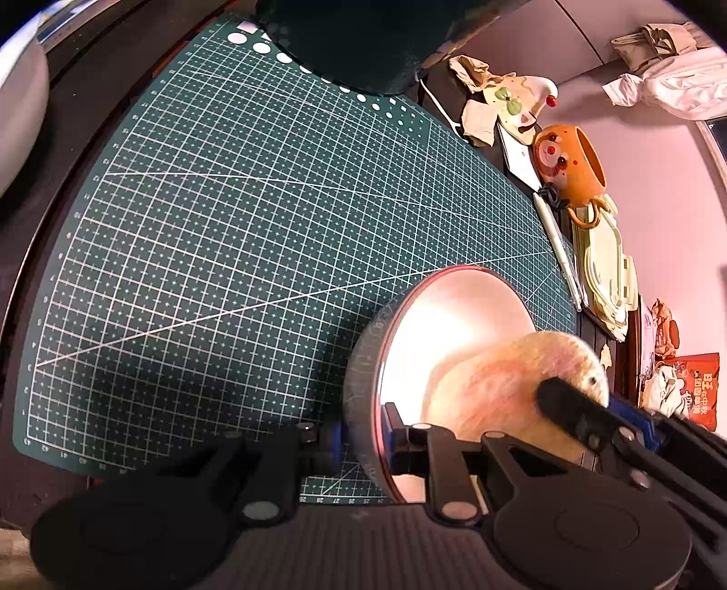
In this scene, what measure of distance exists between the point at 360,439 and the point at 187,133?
168 millimetres

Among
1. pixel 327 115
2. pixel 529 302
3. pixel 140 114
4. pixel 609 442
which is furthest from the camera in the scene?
pixel 529 302

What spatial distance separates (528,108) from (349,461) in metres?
0.40

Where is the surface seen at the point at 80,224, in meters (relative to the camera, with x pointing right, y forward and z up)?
(-0.126, 0.107, 0.048)

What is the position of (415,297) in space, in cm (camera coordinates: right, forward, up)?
(1.9, 11.6, 1.2)

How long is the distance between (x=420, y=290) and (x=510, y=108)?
13.10 inches

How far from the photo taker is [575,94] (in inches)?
43.79

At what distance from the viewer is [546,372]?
123mm

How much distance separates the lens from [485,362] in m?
0.14

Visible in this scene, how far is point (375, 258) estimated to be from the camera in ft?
0.63

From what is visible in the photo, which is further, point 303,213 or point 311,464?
point 303,213

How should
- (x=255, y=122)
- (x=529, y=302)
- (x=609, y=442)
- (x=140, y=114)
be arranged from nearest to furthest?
(x=609, y=442), (x=140, y=114), (x=255, y=122), (x=529, y=302)

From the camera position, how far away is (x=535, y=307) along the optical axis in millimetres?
290

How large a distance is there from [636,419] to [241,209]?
20.0cm

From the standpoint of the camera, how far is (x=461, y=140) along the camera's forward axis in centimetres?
25.7

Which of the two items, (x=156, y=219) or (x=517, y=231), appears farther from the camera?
(x=517, y=231)

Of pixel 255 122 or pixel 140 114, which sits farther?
pixel 255 122

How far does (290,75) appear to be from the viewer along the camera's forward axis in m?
0.17

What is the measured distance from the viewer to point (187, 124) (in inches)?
5.32

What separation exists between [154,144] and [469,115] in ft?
0.92

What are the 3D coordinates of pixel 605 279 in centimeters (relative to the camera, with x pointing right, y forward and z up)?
(33.7, 37.4, 7.2)

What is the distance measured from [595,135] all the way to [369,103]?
155.8cm

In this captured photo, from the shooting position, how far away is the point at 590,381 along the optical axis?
112 millimetres
